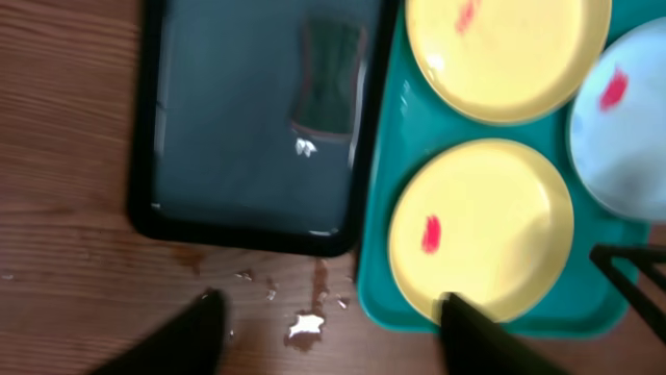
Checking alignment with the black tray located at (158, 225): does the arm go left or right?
Left
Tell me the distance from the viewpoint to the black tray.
About 0.29 m
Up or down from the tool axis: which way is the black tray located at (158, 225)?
Down
